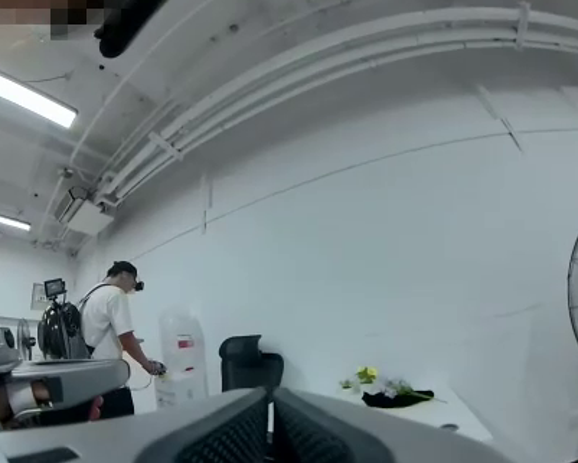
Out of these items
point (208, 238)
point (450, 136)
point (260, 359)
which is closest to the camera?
point (260, 359)

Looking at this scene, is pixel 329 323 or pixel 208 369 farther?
pixel 208 369

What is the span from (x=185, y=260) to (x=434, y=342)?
195.8cm

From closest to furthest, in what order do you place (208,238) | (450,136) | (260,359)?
(260,359)
(450,136)
(208,238)

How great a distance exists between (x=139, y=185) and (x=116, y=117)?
0.97m

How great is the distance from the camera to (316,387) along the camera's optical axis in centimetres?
103.0

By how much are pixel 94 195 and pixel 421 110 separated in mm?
3590

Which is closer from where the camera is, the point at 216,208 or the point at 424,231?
the point at 424,231

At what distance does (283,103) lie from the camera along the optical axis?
6.676 feet

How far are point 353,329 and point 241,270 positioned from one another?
87.0cm

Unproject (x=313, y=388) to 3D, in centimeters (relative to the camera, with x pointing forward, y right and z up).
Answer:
(103.2, 15.6, -88.8)

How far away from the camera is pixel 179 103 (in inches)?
72.80

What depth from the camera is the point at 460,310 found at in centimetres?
89.5

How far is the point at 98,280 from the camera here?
2692 mm

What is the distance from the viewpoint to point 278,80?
1411 millimetres

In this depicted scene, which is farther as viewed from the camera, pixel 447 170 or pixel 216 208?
pixel 216 208

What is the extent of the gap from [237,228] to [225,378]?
110.3cm

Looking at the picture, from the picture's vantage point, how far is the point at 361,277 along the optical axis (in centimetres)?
116.8

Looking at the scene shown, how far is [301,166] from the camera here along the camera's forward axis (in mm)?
1628

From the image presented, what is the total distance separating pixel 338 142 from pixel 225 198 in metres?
1.01

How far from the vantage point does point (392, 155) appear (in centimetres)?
136.1

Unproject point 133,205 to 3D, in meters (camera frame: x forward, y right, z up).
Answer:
(2.762, -2.234, 0.466)

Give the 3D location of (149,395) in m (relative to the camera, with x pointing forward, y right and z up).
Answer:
(1.485, -1.389, -1.565)
